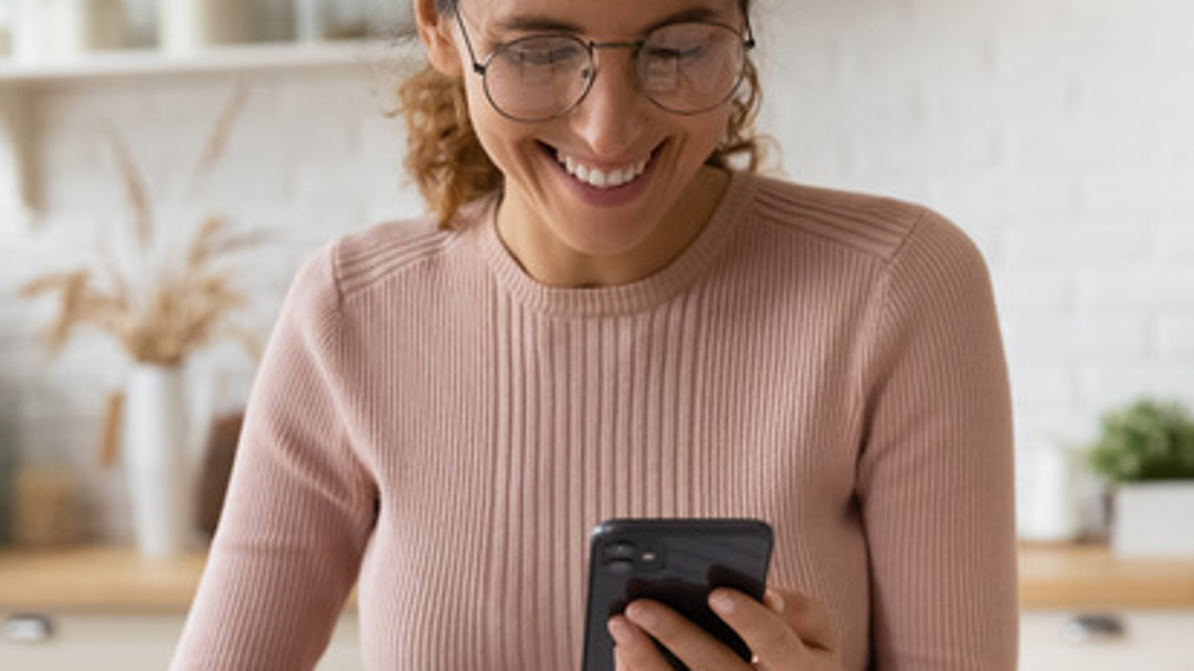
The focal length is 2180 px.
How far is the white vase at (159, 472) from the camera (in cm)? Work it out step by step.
Edge pixels: (149, 364), (165, 557)
Actual size ≈ 32.3 cm
Size in pixels = √((165 − 149)² + (557 − 364)²) = 194 px
Distance from the camera = focal length × actual size / size in pixels = 2180 × 32.3 / 194 = 363.0 cm
